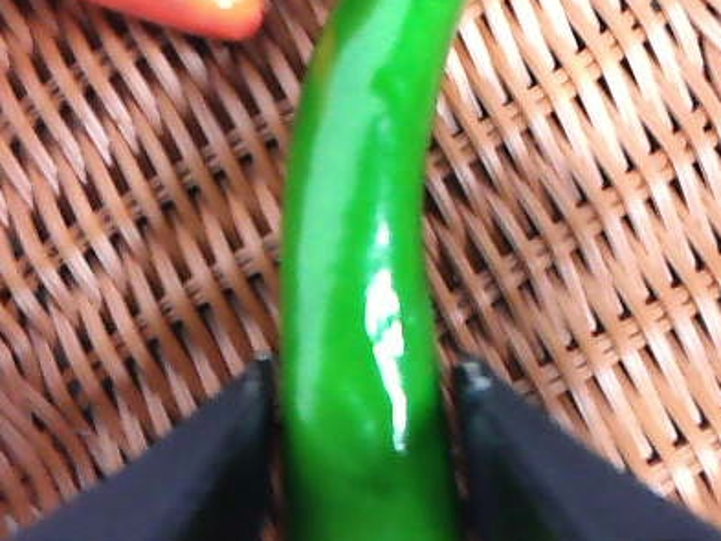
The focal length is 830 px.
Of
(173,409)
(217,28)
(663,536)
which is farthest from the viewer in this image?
(217,28)

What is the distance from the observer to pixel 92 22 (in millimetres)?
148

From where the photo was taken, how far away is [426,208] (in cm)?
15.0

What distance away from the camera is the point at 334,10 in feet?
0.43

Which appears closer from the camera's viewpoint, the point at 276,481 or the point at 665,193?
the point at 276,481

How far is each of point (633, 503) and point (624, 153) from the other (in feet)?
0.25

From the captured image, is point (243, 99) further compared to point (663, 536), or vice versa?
point (243, 99)

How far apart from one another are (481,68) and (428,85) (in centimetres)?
2.5

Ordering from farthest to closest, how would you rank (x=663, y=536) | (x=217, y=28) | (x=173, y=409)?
(x=217, y=28), (x=173, y=409), (x=663, y=536)

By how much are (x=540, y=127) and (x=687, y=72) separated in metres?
0.03

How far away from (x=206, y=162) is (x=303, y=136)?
1.18 inches

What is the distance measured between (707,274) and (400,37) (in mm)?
71

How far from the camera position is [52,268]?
149 millimetres

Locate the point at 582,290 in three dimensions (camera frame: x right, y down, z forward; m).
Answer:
(0.040, 0.004, 0.149)

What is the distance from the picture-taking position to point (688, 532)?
85 mm

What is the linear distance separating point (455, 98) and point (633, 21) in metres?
0.04

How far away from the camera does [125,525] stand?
0.292 feet

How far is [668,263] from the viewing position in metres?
0.15

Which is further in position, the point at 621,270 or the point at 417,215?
the point at 621,270

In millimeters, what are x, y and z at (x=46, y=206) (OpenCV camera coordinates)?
(-56, -12, 149)

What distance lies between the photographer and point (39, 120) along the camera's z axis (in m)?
0.15

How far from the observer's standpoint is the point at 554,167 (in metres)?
0.15

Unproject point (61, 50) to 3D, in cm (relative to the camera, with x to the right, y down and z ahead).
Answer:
(-5.4, -4.0, 15.0)
